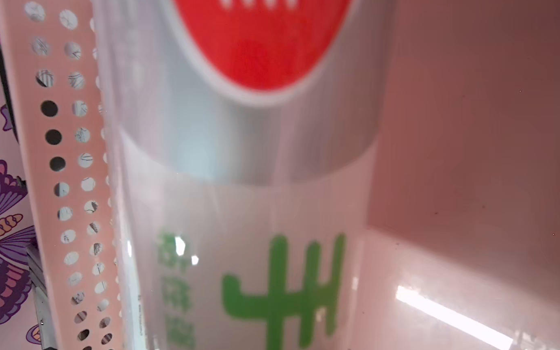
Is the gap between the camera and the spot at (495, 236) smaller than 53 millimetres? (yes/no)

no

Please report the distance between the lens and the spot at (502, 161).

108 millimetres

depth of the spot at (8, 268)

421 millimetres

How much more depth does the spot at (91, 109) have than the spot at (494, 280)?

39 millimetres

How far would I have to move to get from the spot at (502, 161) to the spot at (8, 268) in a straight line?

659 millimetres

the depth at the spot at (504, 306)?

114 millimetres

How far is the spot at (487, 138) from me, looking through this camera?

109 millimetres

